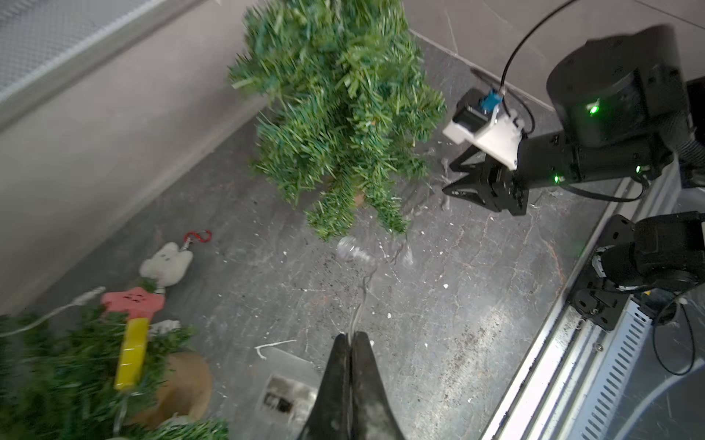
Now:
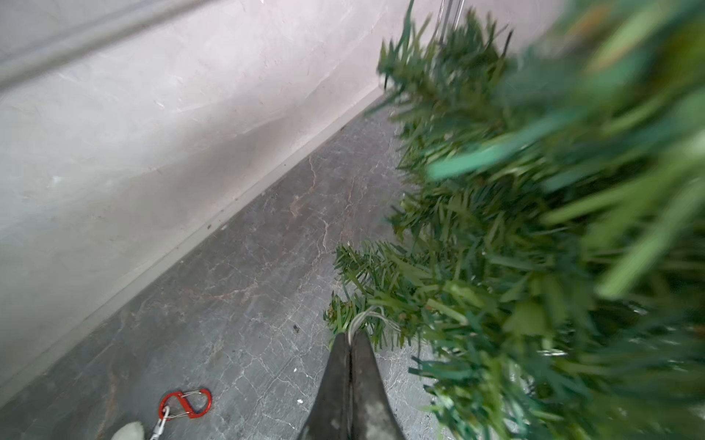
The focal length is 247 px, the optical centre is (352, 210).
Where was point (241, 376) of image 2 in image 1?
[226, 225]
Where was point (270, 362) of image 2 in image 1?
[241, 219]
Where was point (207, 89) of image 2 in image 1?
[192, 61]
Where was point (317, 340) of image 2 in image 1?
[267, 207]
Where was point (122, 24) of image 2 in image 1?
[144, 30]
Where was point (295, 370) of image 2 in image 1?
[254, 221]
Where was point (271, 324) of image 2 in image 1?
[241, 201]
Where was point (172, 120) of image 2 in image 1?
[174, 81]
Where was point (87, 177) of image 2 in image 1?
[133, 115]
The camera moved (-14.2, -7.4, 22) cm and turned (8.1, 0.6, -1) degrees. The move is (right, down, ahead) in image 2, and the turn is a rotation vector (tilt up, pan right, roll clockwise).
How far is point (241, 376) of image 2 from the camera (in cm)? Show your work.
Match in image 1: (226, 225)
Lens distortion: small, but non-square pixels can throw off triangulation
Depth ≈ 26.5 cm
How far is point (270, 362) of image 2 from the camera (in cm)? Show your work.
Match in image 1: (241, 219)
Lens distortion: small, but non-square pixels can throw off triangulation
Depth ≈ 27.0 cm
